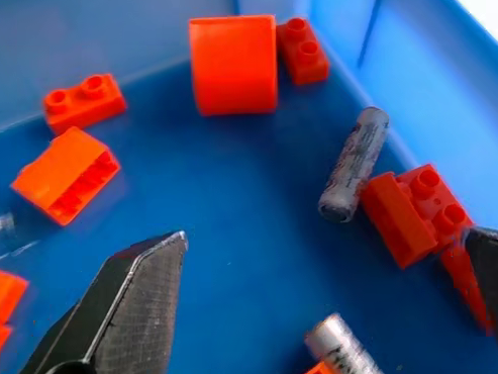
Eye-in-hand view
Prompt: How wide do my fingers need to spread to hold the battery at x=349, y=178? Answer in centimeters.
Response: 1.5 cm, roughly.

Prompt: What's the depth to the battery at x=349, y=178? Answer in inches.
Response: The battery at x=349, y=178 sits about 6.3 in away.

